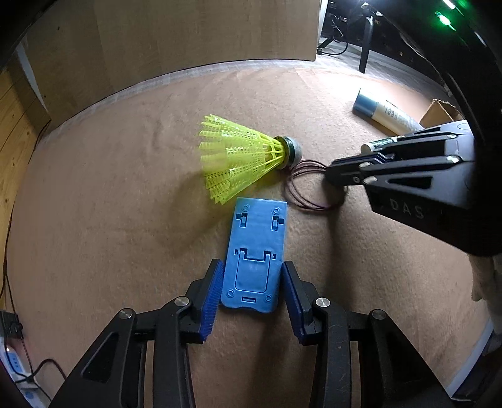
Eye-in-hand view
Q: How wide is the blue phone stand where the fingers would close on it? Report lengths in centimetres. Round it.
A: 3
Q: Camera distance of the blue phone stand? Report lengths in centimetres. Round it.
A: 12
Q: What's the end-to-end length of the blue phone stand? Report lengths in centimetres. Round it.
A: 7
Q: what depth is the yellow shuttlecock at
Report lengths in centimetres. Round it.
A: 11
